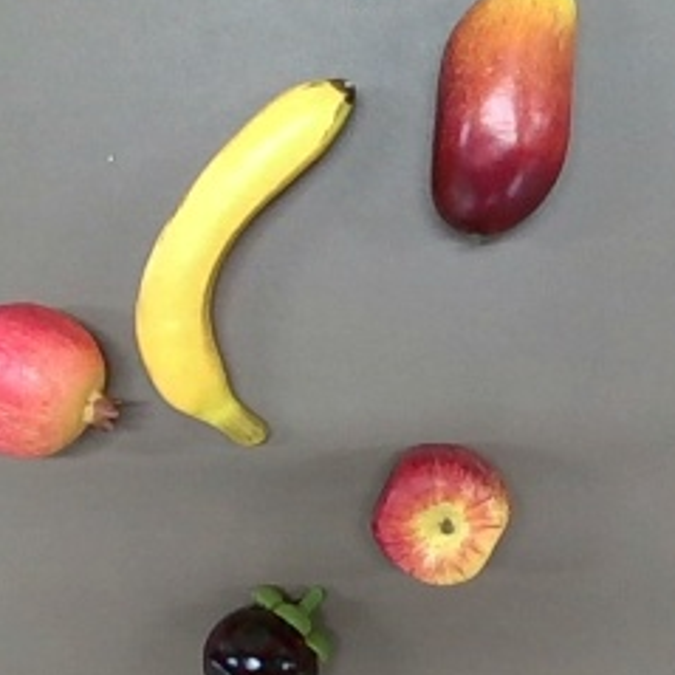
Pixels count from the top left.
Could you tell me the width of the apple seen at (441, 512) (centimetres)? 6.2 cm
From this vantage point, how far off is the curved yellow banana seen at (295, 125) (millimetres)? 525 mm
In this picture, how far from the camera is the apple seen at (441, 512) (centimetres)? 53.7 cm
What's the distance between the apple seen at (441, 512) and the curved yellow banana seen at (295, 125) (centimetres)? 20.0 cm
